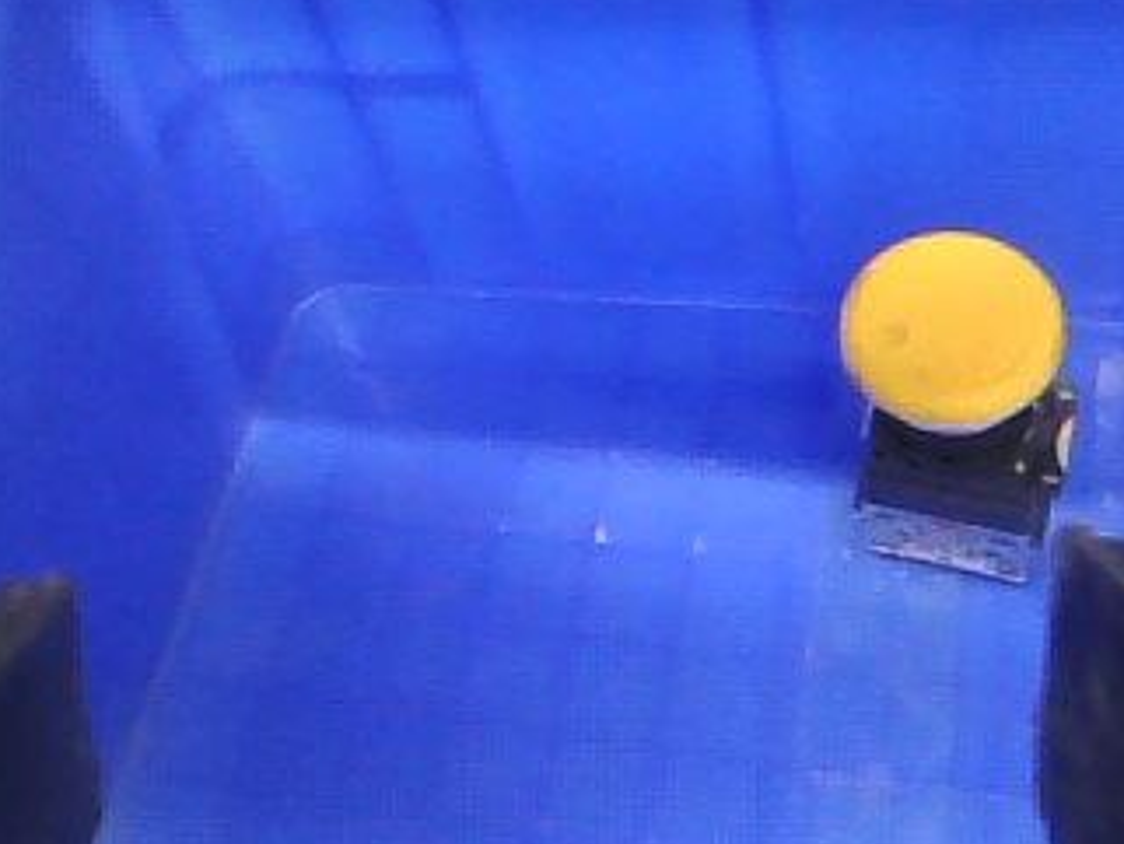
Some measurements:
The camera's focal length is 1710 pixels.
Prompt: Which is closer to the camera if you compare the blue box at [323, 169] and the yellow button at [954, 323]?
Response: The nearer one is the yellow button.

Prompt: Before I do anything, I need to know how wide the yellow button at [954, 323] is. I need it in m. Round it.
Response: 0.04m

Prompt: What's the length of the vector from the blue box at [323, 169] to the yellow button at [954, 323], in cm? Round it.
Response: Looks like 15cm.

